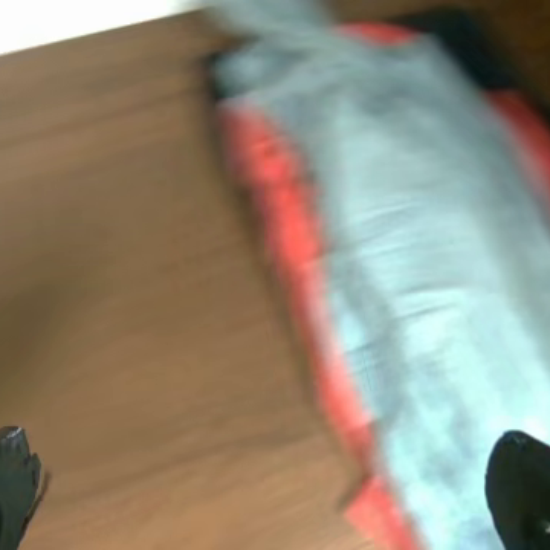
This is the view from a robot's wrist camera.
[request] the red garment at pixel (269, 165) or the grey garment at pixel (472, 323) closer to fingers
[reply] It's the grey garment that's closer.
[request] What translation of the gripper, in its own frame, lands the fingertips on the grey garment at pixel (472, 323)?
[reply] The gripper should go 13.7 cm to the right, 9.2 cm down and 20.9 cm forward.
